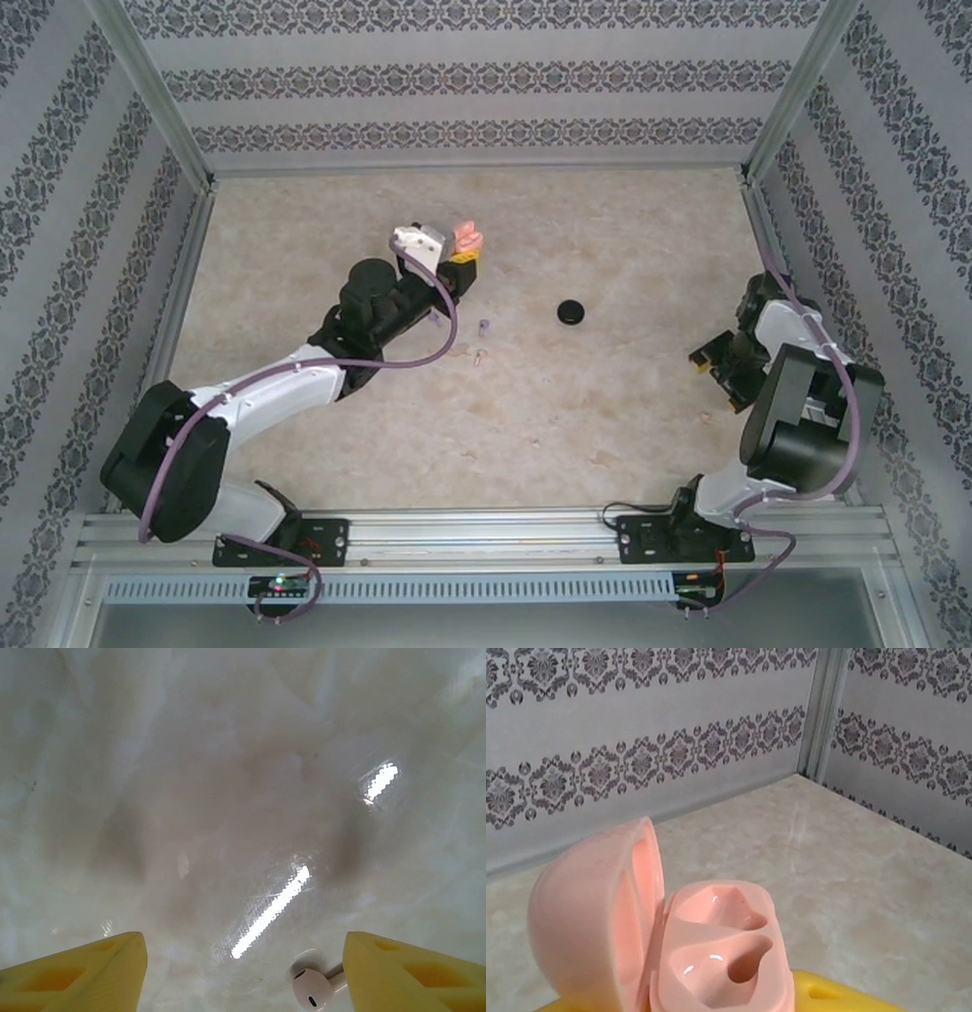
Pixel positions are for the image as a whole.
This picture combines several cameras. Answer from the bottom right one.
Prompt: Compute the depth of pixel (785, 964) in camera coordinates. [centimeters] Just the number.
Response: 7.4

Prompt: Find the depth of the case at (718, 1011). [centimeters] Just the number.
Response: 6.3

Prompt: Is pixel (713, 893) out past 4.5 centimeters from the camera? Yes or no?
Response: Yes

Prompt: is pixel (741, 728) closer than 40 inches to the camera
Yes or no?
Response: Yes

